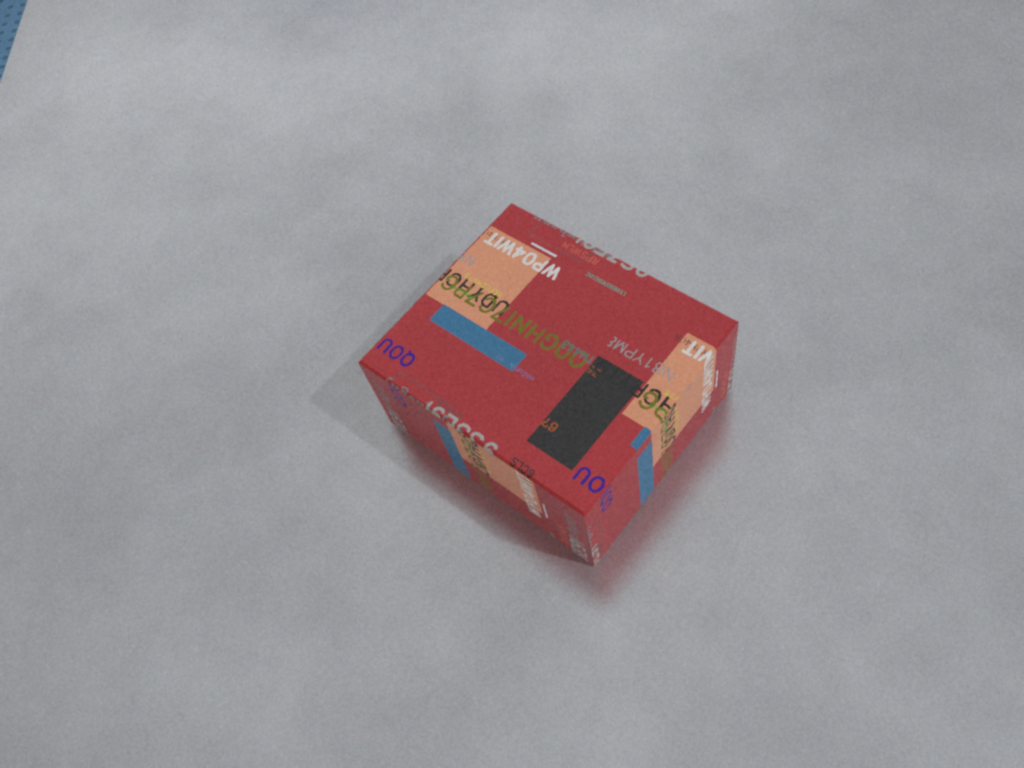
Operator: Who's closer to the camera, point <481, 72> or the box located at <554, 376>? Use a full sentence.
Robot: Between point <481, 72> and the box located at <554, 376>, the lens is nearest to the box located at <554, 376>.
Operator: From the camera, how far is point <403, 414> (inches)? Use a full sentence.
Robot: The estimated depth of point <403, 414> from the camera is 10.7 in.
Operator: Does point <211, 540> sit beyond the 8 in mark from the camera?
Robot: Yes
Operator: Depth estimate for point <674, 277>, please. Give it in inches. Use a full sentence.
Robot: Point <674, 277> sits 12.0 in from the camera.
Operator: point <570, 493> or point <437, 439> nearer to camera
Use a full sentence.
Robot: Point <570, 493> and point <437, 439> differ in depth, and the closer of them is point <570, 493>.
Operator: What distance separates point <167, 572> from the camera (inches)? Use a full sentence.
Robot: In this image, the depth of point <167, 572> is roughly 10.9 in.
